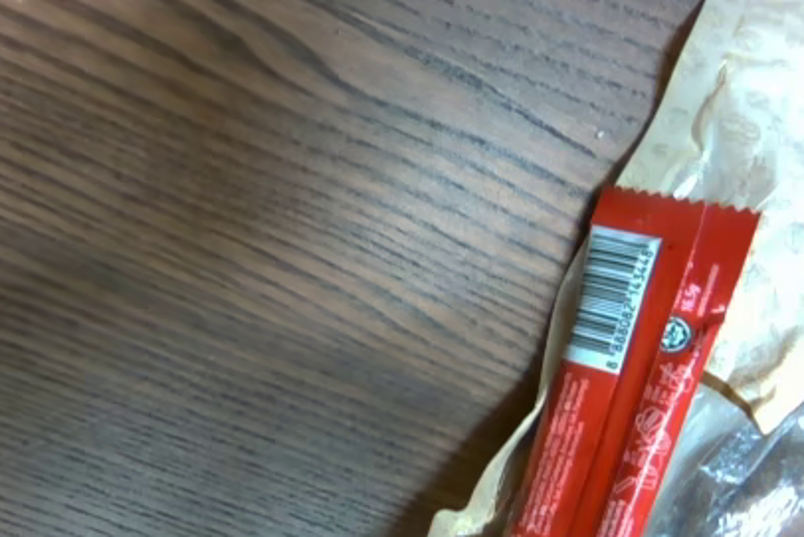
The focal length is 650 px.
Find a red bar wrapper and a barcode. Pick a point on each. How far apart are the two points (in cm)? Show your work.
Red bar wrapper: at (658, 296), depth ≈ 14.5 cm
Barcode: at (622, 252), depth ≈ 14.9 cm
Difference in the image plane ≈ 1.2 cm
Depth difference = 14.9 - 14.5 = 0.4 cm
Distance = √(difference in the image plane² + depth difference²) = √(1.2² + 0.4²) = 1.3 cm
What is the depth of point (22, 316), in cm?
15.7
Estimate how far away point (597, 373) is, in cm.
15.1
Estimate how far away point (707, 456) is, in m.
0.153
